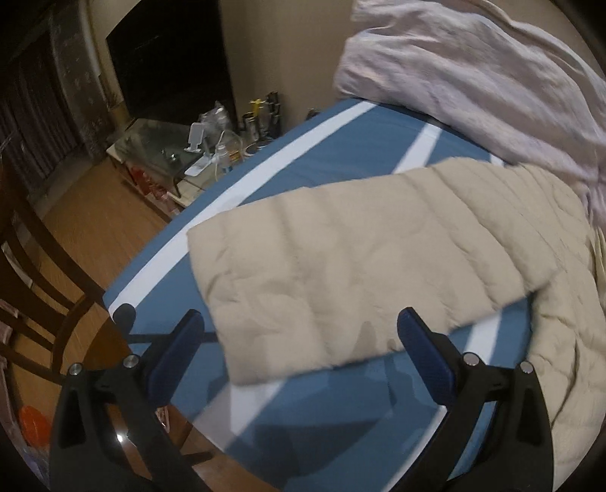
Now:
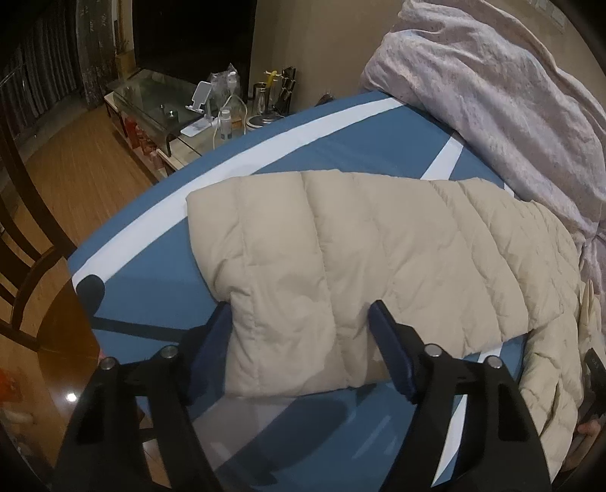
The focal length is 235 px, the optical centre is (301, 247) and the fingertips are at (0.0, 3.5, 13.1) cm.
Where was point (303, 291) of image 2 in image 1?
[281, 291]
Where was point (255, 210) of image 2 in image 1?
[238, 236]
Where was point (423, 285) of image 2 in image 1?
[393, 270]
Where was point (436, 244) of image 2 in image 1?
[406, 231]
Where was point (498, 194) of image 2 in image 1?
[476, 168]
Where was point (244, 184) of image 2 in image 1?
[229, 216]
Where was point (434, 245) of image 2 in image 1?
[404, 232]
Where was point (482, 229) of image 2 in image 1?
[458, 205]
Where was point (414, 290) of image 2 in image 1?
[384, 275]
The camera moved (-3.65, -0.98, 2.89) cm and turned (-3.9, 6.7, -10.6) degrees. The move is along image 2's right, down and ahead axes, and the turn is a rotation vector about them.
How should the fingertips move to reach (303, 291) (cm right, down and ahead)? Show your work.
Match in image 1: (281, 291)
Lens distortion: small
Corrected for the turn = (281, 291) rotated by (3.9, -6.7, 10.6) degrees = (247, 268)
Parallax in x = 247 - 303 = -56 px
Pixels from centre = 247 - 301 = -54 px
Depth = (focal length * move right - pixels from centre * move ahead) / parallax = (235 * (-3.65) - (-54) * 2.89) / (-56) = (-857.75 - (-156.06)) / (-56) = -701.69 / (-56) = 12.5 cm
Right of the camera = (x - centre x) * depth / focal length = (303 - 301) * 12.5 / 235 = 0.1 cm
Down from the camera = (y - centre y) * depth / focal length = (291 - 247) * 12.5 / 235 = 2.3 cm
From the fingertips = (right, down, depth) - fingertips = (0.1, 2.3, 12.5) - (0.0, 3.5, 13.1) = (0.1, -1.2, -0.6) cm
Would the fingertips close on that exact spot? maybe
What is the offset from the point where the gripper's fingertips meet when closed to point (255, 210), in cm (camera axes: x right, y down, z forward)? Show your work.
Match in image 1: (238, 236)
Lens distortion: small
Corrected for the turn = (238, 236) rotated by (3.9, -6.7, 10.6) degrees = (212, 205)
Parallax in x = 212 - 255 = -43 px
Pixels from centre = 212 - 301 = -89 px
Depth = (focal length * move right - pixels from centre * move ahead) / parallax = (235 * (-3.65) - (-89) * 2.89) / (-43) = (-857.75 - (-257.21)) / (-43) = -600.54 / (-43) = 14.0 cm
Right of the camera = (x - centre x) * depth / focal length = (255 - 301) * 14.0 / 235 = -2.7 cm
Down from the camera = (y - centre y) * depth / focal length = (210 - 247) * 14.0 / 235 = -2.2 cm
From the fingertips = (right, down, depth) - fingertips = (-2.7, -2.2, 14.0) - (0.0, 3.5, 13.1) = (-2.7, -5.7, 0.9) cm
Would the fingertips close on that exact spot? no
